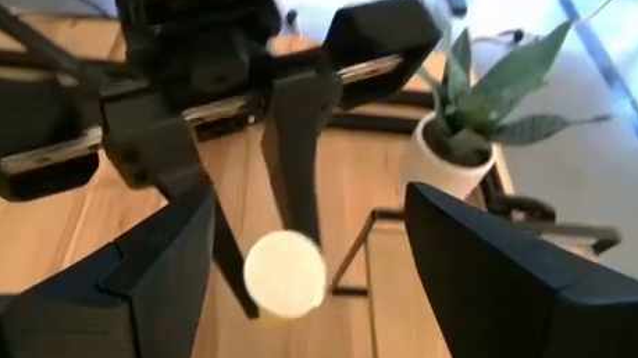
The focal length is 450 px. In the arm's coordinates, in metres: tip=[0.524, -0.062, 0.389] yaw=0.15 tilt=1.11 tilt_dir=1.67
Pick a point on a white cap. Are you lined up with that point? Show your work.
White cap: pixel (285, 269)
Spot straight below the gripper: (293, 276)
Gap right in the picture ≈ -0.003 m
Gap up in the picture ≈ 0.001 m
Picture right, in the arm's axes = (cos(yaw), sin(yaw)) = (cos(0.15), sin(0.15)) = (0.989, 0.149)
Picture up, in the arm's axes = (-sin(yaw), cos(yaw)) = (-0.149, 0.989)
Move = gap right * picture right + gap up * picture up = -0.003 * (0.989, 0.149) + 0.001 * (-0.149, 0.989) = (-0.003, 0.001) m
Goal = tip + move = (0.524, -0.062) + (-0.003, 0.001) = (0.521, -0.061) m
Length of the move = sqrt((-0.003)^2 + 0.001^2) = 0.003 m
Lined up (within 0.02 m)? 0.003 < 0.02, so yes
